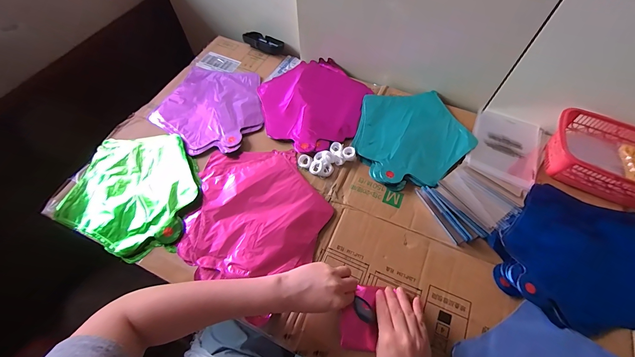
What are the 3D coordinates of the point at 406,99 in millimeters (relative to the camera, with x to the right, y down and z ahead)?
(207, -185, 664)

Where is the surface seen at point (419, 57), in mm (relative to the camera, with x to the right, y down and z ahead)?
(230, -273, 644)

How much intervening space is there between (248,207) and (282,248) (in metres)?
0.101

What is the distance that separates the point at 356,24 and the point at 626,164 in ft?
1.883

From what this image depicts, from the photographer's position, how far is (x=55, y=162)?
1.136 m

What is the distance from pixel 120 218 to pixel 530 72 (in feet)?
2.810

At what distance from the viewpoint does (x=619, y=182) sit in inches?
19.26

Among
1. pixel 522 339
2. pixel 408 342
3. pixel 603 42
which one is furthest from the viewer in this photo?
pixel 603 42

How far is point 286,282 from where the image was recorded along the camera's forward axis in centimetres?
39.8

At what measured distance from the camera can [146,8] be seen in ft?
3.327

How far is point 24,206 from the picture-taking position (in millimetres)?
1114

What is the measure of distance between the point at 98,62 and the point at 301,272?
1.091m

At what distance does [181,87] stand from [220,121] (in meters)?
0.168

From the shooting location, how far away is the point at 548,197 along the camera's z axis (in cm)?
53.1

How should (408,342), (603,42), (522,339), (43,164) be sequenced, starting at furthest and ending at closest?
(43,164), (603,42), (522,339), (408,342)

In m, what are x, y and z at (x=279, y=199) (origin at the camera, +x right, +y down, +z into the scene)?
(-0.071, 0.038, 0.530)

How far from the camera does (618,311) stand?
17.06 inches

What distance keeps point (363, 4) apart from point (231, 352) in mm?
748

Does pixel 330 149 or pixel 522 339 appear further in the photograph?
pixel 330 149

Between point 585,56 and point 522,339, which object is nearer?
point 522,339

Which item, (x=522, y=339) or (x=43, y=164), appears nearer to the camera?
(x=522, y=339)

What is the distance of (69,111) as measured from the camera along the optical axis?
1.031m

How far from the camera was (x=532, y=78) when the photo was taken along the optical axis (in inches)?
23.54
